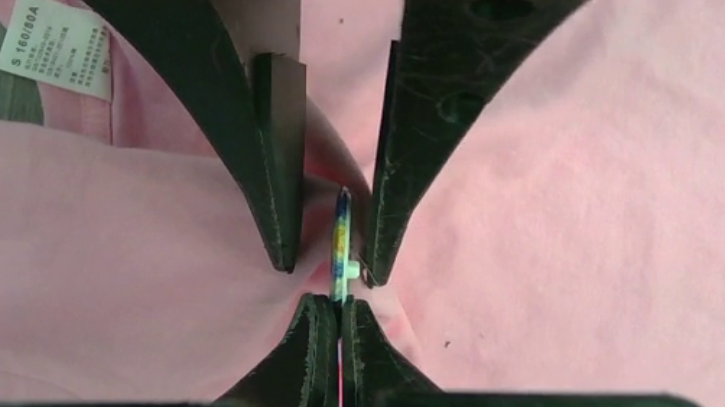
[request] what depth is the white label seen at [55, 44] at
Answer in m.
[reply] 0.211 m
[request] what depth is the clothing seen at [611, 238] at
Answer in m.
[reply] 0.259 m
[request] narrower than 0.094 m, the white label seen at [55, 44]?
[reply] yep
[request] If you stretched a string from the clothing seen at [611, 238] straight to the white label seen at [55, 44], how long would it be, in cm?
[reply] 24.7 cm
